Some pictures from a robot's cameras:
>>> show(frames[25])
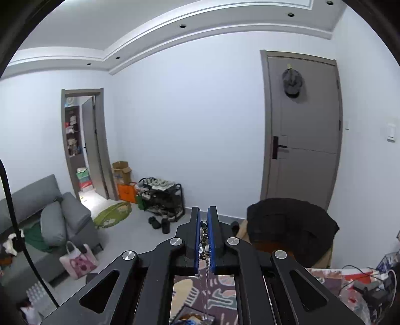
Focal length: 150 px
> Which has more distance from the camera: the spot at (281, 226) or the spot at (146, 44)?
the spot at (146, 44)
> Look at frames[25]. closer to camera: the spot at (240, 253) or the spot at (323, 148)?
the spot at (240, 253)
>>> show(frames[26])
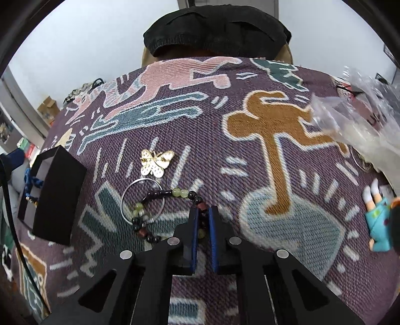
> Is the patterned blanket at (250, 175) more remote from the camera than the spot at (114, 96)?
no
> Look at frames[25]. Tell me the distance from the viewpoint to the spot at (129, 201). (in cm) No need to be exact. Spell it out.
two hundred forty-eight centimetres
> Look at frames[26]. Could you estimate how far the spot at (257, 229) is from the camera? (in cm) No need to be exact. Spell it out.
twelve centimetres
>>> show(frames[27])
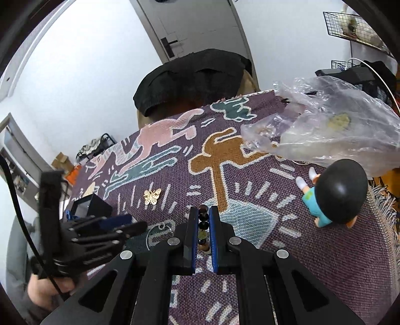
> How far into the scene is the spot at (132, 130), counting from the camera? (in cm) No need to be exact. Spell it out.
one hundred seventy-two centimetres
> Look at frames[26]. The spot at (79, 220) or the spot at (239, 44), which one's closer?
the spot at (79, 220)
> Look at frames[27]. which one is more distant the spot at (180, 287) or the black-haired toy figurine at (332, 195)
the spot at (180, 287)
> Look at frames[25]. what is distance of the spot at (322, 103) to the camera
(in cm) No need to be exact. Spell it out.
one hundred eight centimetres
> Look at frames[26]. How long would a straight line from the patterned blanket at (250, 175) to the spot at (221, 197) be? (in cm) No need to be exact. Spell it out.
three centimetres
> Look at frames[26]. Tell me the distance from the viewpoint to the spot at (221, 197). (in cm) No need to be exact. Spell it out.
thirteen centimetres
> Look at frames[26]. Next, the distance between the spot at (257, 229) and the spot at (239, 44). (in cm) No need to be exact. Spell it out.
forty-seven centimetres
